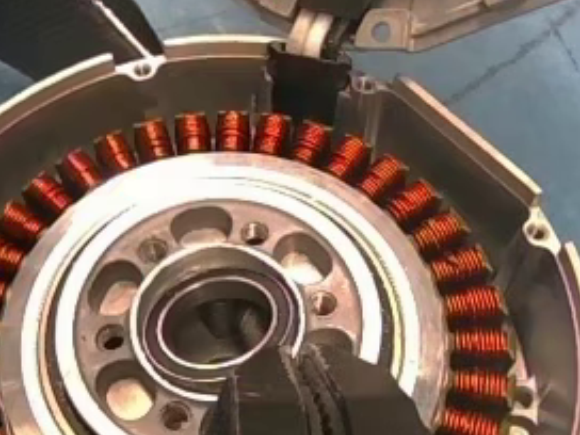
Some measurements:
Range to the spot at pixel 350,146? Use millimeters. Roughly is fine. Number only.
131

What depth does the camera see the spot at pixel 519,99 at? Use millimeters. Roughly is fine. Number only.
178

depth of the spot at pixel 118,43
Use millimeters. Roughly is fine. Number only.
142

In this image, is the spot at pixel 129,314 over 75 mm away from the camera?
yep

